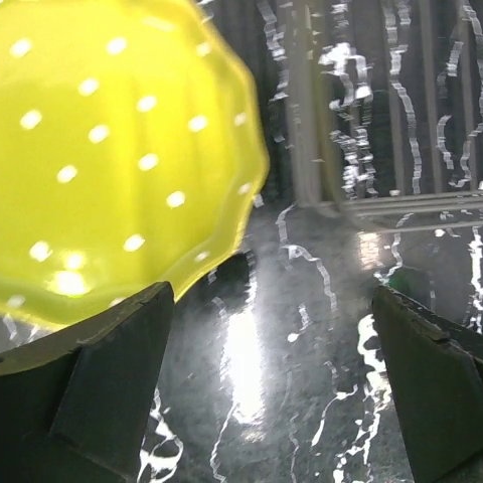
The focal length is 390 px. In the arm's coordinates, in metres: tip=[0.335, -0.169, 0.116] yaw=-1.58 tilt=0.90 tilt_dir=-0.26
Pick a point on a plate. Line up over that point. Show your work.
Plate: at (87, 151)
Where the gripper would land: (224, 274)
Gap right in the image ≈ -0.081 m
Gap up in the image ≈ 0.070 m
Image right, in the arm's axes = (cos(yaw), sin(yaw)) = (cos(-1.58), sin(-1.58)) = (-0.009, -1.000)
Image up, in the arm's axes = (-sin(yaw), cos(yaw)) = (1.000, -0.009)
Move = gap right × image right + gap up × image up = -0.081 × (-0.009, -1.000) + 0.070 × (1.000, -0.009) = (0.071, 0.080) m
Goal = tip + move = (0.335, -0.169) + (0.071, 0.080) = (0.406, -0.089) m
Length of the move = √(0.071² + 0.080²) = 0.107 m
Lined up to begin with (within 0.02 m)? 0.107 ≥ 0.02, so no
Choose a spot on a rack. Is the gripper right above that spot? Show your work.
Rack: at (438, 112)
Where the gripper would land: (224, 274)
Gap right in the image ≈ 0.158 m
Gap up in the image ≈ 0.120 m
Image right, in the arm's axes = (cos(yaw), sin(yaw)) = (cos(-1.58), sin(-1.58)) = (-0.009, -1.000)
Image up, in the arm's axes = (-sin(yaw), cos(yaw)) = (1.000, -0.009)
Move = gap right × image right + gap up × image up = 0.158 × (-0.009, -1.000) + 0.120 × (1.000, -0.009) = (0.119, -0.159) m
Goal = tip + move = (0.335, -0.169) + (0.119, -0.159) = (0.454, -0.328) m
Length of the move = √(0.119² + (-0.159)²) = 0.199 m
Lined up (within 0.02 m)? 0.199 ≥ 0.02, so no
